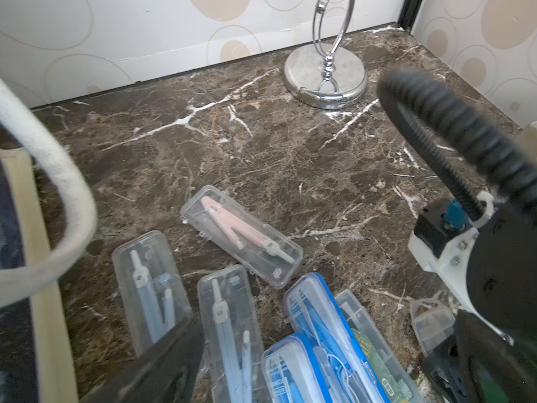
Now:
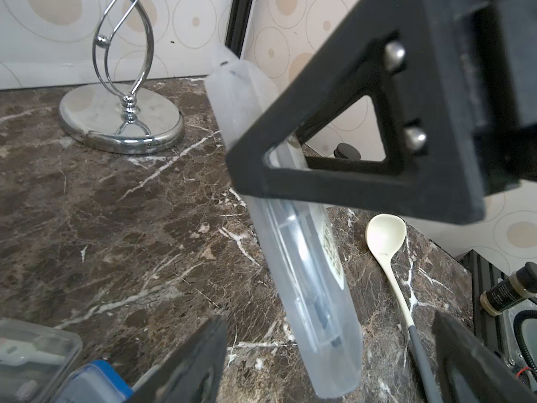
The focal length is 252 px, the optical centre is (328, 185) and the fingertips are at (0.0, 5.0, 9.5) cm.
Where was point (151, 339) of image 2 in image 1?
[341, 267]
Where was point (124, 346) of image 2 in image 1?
[325, 266]
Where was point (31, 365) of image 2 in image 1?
[278, 258]
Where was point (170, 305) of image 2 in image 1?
[354, 245]
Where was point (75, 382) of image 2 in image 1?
[305, 282]
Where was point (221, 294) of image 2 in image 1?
[393, 248]
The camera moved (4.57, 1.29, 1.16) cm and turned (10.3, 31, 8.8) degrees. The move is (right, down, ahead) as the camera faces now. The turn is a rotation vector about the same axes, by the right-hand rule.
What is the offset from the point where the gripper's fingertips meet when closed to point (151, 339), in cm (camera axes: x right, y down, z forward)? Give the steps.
Same point in image 1: (341, 267)
Lens distortion: small
Without the rotation = (341, 267) rotated by (-10.3, -31, -8.8) degrees = (209, 344)
Disparity in x = 209 - 151 = 58 px
Pixels from centre = 209 - 328 = -119 px
Depth = (focal length × move right - pixels from centre × move ahead) / disparity = (252 × 4.57 - (-119) × 1.16) / 58 = (1151.64 - (-138.04)) / 58 = 1289.68 / 58 = 22.2 cm
Right of the camera ≈ -15.7 cm
Down from the camera ≈ 12.8 cm
From the fingertips = (right, down, depth) - fingertips = (-15.7, 12.8, 22.2) - (0.0, 5.0, 9.5) = (-15.7, 7.8, 12.7) cm
Between the fingers? no
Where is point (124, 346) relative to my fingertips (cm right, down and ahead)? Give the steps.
Same point in image 1: (325, 266)
Lens distortion: small
Without the rotation = (325, 266) rotated by (-10.3, -31, -8.8) degrees = (187, 351)
Disparity in x = 187 - 124 = 63 px
Pixels from centre = 187 - 328 = -141 px
Depth = (focal length × move right - pixels from centre × move ahead) / disparity = (252 × 4.57 - (-141) × 1.16) / 63 = (1151.64 - (-163.56)) / 63 = 1315.2 / 63 = 20.9 cm
Right of the camera ≈ -17.0 cm
Down from the camera ≈ 12.6 cm
From the fingertips = (right, down, depth) - fingertips = (-17.0, 12.6, 20.9) - (0.0, 5.0, 9.5) = (-17.0, 7.6, 11.4) cm
Between the fingers? no
